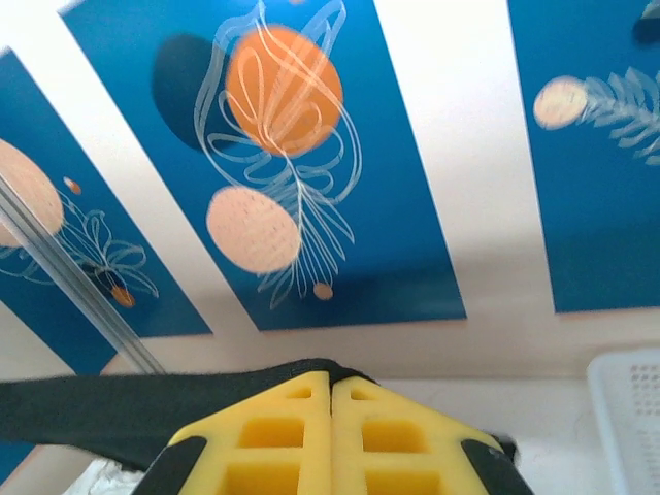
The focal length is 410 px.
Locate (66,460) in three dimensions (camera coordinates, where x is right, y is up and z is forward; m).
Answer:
(-0.551, -0.449, 0.846)

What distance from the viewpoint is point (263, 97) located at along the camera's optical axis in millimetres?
529

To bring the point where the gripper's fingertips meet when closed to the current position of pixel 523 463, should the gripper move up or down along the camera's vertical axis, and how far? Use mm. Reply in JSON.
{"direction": "down", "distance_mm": 266}

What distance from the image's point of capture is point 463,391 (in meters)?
0.687

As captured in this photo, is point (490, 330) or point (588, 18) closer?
point (588, 18)

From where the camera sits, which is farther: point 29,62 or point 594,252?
point 29,62

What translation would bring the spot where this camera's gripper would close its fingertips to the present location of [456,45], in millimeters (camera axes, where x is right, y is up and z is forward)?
(135, 248, 334)

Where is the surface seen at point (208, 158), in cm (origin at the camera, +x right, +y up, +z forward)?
(-18.1, 13.5, 61.3)

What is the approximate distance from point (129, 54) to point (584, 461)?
0.822 meters

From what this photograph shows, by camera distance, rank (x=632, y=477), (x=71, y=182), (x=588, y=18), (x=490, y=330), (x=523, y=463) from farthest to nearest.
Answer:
(x=71, y=182) > (x=490, y=330) > (x=523, y=463) > (x=632, y=477) > (x=588, y=18)

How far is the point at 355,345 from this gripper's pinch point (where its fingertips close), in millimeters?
689

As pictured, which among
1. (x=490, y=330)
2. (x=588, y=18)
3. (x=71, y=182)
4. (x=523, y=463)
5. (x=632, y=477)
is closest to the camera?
(x=588, y=18)

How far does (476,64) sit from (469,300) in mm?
340

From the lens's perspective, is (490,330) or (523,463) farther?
(490,330)

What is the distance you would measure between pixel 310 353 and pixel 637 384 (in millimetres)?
531

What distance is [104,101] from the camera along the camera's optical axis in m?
0.610

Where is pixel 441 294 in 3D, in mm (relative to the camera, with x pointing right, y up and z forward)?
(177, -73, 629)

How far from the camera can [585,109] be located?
1.395 ft

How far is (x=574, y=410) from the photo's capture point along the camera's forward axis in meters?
0.588

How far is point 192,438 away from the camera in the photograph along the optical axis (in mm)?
63

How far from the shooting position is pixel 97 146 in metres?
0.670

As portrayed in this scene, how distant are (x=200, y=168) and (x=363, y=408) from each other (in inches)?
24.09

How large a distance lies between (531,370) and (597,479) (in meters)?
0.178

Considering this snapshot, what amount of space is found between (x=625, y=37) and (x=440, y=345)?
19.34 inches

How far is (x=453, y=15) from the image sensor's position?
41.3cm

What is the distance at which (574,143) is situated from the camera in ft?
1.468

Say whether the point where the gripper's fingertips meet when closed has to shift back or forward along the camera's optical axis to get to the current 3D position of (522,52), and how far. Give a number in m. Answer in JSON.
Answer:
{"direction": "forward", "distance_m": 0.318}
